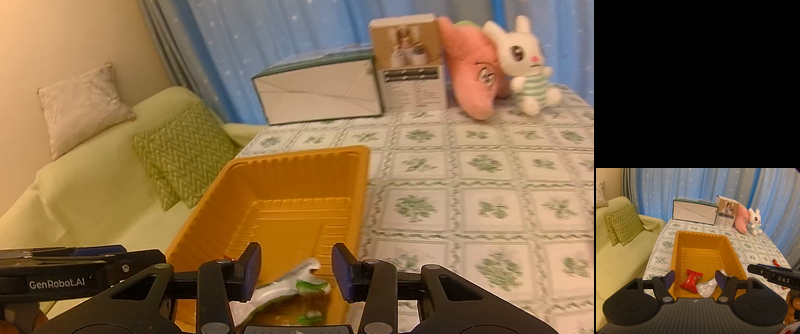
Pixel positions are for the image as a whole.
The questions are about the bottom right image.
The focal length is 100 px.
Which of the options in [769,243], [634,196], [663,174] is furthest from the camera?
[634,196]

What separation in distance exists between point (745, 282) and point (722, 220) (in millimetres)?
536

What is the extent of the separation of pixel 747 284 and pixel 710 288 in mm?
174

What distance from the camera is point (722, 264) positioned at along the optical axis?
337 mm

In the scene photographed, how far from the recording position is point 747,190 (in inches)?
22.00

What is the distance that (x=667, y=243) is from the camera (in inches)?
14.76

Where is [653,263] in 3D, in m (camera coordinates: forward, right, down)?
(0.285, -0.140, 0.048)

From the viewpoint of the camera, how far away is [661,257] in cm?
31.5

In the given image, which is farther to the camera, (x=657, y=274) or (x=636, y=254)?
(x=636, y=254)

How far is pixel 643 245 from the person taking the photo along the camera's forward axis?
79.0 cm

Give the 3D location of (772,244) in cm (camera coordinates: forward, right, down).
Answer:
(53.3, 56.3, -3.8)

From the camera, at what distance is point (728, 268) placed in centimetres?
30.5

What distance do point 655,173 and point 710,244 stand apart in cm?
94.7

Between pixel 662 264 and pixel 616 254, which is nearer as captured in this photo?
pixel 662 264

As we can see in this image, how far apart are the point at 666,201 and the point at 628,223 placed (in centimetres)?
46.2

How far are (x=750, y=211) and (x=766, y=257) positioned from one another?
1.039 ft

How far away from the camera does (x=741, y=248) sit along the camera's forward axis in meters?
0.43

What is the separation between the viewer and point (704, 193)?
2.507ft

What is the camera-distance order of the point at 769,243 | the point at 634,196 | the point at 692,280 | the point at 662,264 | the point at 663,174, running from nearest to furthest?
1. the point at 692,280
2. the point at 662,264
3. the point at 769,243
4. the point at 663,174
5. the point at 634,196

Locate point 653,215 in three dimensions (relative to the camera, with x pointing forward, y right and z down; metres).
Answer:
(1.018, -0.515, -0.405)

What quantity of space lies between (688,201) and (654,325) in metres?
0.54

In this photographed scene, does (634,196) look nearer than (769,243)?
No

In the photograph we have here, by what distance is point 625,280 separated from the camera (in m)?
0.51
